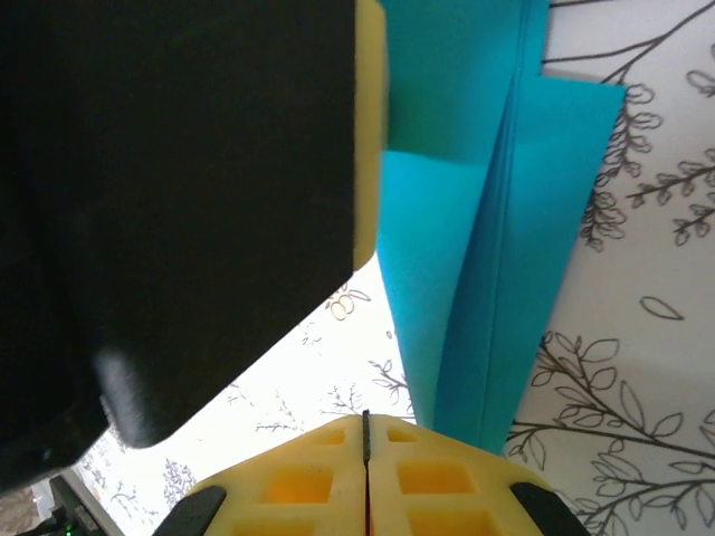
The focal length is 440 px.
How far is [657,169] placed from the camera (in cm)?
6.1

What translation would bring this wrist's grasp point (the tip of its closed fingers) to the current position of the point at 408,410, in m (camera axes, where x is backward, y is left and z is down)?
(-0.011, -0.010, -0.002)

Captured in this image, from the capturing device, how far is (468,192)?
0.080 metres

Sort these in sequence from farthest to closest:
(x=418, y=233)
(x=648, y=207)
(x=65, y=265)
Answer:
(x=418, y=233) > (x=648, y=207) > (x=65, y=265)

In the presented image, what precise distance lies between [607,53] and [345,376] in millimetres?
90

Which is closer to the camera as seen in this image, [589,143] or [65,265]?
[65,265]

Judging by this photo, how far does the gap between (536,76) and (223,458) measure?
0.575ft

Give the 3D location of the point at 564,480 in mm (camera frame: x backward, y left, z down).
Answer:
(-81, -38, 40)

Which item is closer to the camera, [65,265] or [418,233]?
[65,265]

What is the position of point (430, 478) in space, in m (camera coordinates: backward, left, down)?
(-0.071, -0.011, 0.034)

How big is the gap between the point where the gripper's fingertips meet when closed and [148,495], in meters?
0.236

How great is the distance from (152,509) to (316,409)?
204 mm

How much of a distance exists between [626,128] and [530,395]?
1.92 inches

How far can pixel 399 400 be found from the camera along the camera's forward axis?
0.105 metres

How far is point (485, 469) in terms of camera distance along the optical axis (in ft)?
0.216

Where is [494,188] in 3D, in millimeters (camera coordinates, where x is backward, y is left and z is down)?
(-76, -23, -14)

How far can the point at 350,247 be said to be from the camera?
61 mm

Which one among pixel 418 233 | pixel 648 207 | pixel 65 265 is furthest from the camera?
pixel 418 233

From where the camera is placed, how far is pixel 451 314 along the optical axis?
87 mm

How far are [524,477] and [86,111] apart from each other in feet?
0.227

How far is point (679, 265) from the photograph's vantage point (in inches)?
2.45

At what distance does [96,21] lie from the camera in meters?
0.032

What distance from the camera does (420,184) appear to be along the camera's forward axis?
3.37 inches

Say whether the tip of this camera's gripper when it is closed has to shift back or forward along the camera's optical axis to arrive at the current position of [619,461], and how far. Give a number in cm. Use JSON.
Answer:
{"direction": "back", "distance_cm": 2.0}

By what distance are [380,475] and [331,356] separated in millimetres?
55

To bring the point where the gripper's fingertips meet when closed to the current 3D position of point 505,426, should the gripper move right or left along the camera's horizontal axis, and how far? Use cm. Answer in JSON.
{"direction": "right", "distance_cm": 2.7}
